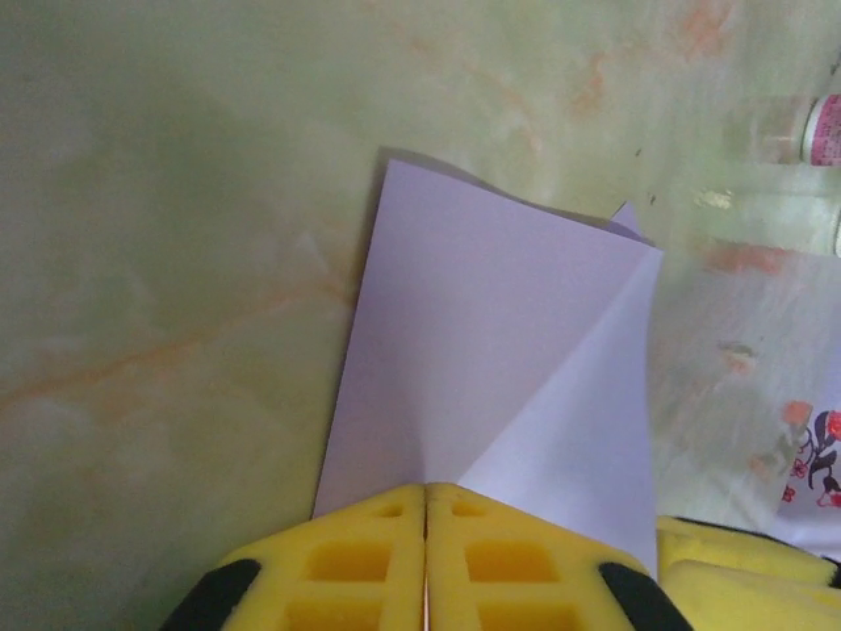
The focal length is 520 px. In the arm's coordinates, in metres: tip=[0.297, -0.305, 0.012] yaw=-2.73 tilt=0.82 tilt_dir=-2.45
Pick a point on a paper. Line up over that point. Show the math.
Paper: at (494, 375)
Going straight down, the gripper lands at: (426, 476)
Gap right in the image ≈ 0.015 m
Gap up in the image ≈ 0.016 m
Image right, in the arm's axes = (cos(yaw), sin(yaw)) = (cos(-2.73), sin(-2.73)) = (-0.916, -0.400)
Image up, in the arm's axes = (-sin(yaw), cos(yaw)) = (0.400, -0.916)
Move = gap right × image right + gap up × image up = 0.015 × (-0.916, -0.400) + 0.016 × (0.400, -0.916) = (-0.007, -0.021) m
Target = tip + move = (0.297, -0.305) + (-0.007, -0.021) = (0.290, -0.326) m
Length of the move = √((-0.007)² + (-0.021)²) = 0.022 m
Lined up before the move (within 0.02 m)? 0.022 ≥ 0.02, so no
